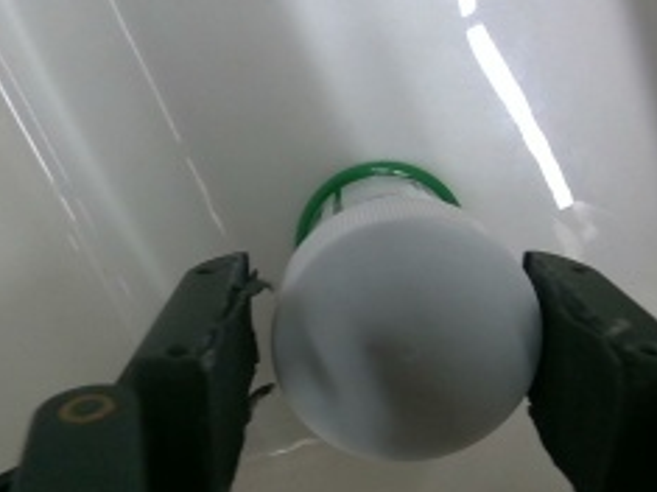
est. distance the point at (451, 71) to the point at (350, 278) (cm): 7
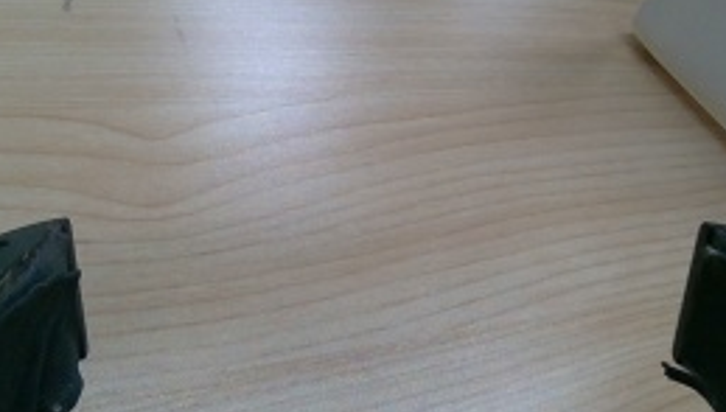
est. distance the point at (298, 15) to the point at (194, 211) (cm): 10
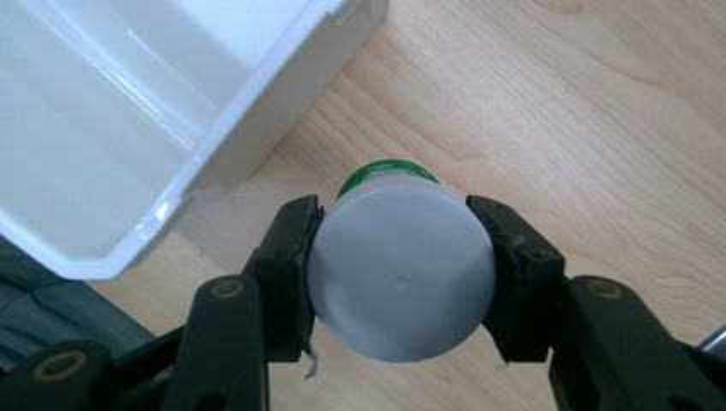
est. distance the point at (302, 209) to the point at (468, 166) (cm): 16
